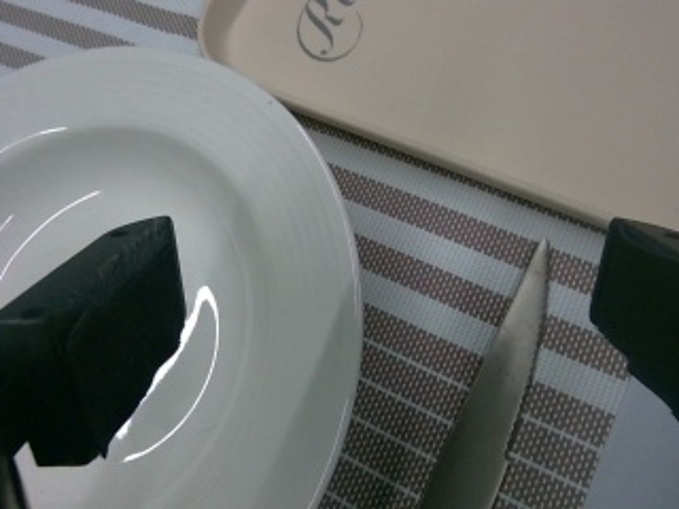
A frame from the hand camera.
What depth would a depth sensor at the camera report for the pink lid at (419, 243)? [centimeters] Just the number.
Not in frame
Locate the white plate with one point.
(215, 183)
Point to a knife, then give the depth in centimeters.
(497, 404), 14.7 cm
How far off is the spot at (198, 342) from whoever took this picture? [centimeters] Just the number.
17.2
Seen from the camera, which is farther off, the spot at (192, 49) or the spot at (627, 77)?
spot at (192, 49)
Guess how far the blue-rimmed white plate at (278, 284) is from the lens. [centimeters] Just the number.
Can't see any blue-rimmed white plate
